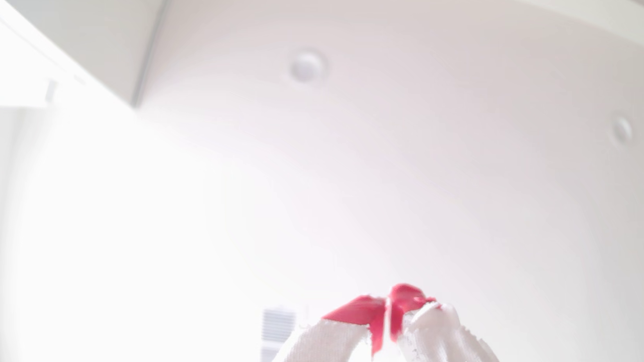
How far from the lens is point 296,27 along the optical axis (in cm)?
61.7

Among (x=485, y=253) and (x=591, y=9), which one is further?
(x=591, y=9)

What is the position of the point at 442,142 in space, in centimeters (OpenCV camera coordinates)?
(15.1, -5.0, 59.3)

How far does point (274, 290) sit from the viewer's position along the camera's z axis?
22.25 inches

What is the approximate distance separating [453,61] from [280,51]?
0.756ft

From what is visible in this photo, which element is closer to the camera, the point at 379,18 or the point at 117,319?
the point at 117,319

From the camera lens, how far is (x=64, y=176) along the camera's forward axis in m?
0.59

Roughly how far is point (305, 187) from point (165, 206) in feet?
0.59

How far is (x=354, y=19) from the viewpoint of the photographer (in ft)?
2.03

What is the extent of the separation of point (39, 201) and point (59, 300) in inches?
5.69

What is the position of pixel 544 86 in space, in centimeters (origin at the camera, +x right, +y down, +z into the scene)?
(31.1, -13.7, 60.8)

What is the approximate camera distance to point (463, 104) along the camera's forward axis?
602 mm

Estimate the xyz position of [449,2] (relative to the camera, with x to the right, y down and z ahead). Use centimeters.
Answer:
(17.8, -25.9, 62.7)

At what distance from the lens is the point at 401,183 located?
0.58 metres

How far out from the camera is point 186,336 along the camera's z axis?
0.56 meters

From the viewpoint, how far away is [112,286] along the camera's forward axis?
1.858 ft

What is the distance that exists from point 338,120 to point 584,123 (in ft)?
1.17

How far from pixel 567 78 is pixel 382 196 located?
1.091 ft

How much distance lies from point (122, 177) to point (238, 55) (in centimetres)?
22.2

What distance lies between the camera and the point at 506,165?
58.9 centimetres

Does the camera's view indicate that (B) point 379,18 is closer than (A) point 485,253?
No
